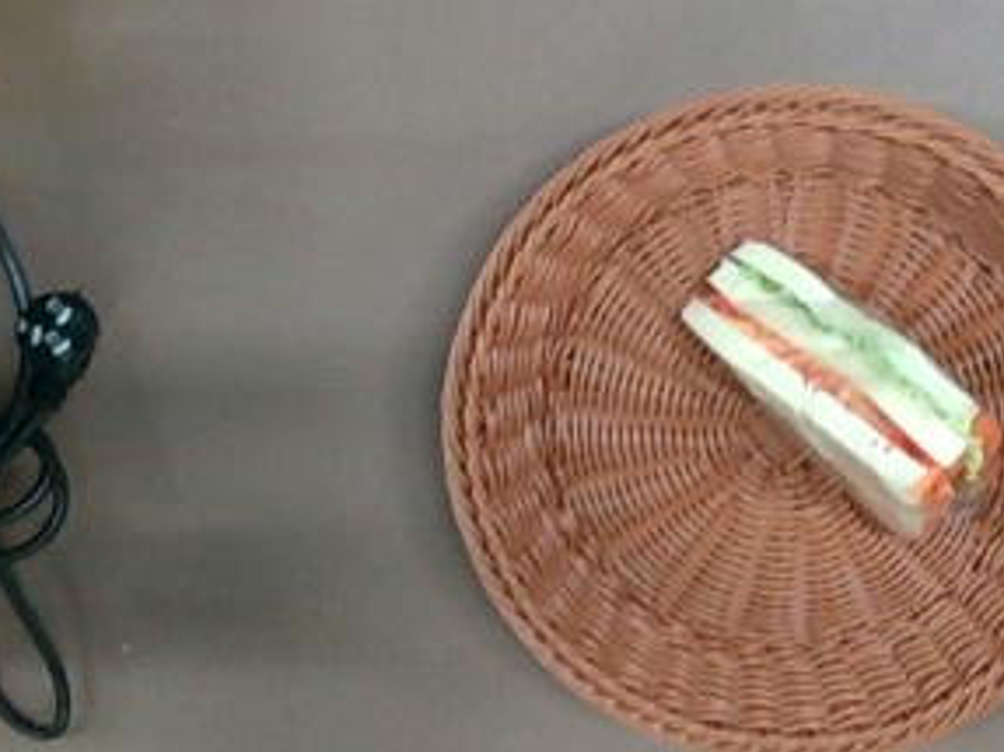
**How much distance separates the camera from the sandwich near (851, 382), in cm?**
~52.5 cm.

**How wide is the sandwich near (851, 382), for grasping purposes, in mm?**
~52 mm.

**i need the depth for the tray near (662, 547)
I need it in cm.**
~63.5 cm.

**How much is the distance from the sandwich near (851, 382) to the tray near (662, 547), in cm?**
~15.1 cm.

